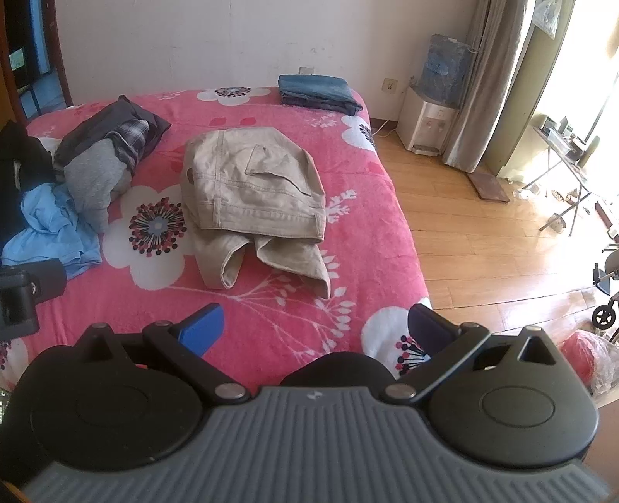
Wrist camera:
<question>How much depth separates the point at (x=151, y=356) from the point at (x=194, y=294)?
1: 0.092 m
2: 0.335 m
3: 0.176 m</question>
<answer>2</answer>
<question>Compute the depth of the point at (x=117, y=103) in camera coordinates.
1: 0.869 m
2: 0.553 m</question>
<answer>2</answer>
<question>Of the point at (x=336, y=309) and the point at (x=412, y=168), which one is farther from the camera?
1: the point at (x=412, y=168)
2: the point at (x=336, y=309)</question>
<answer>1</answer>
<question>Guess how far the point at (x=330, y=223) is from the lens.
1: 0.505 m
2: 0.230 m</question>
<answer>1</answer>
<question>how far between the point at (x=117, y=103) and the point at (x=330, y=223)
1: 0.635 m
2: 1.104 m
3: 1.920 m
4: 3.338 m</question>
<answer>1</answer>
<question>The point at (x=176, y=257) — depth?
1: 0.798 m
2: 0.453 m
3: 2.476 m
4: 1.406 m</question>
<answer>2</answer>
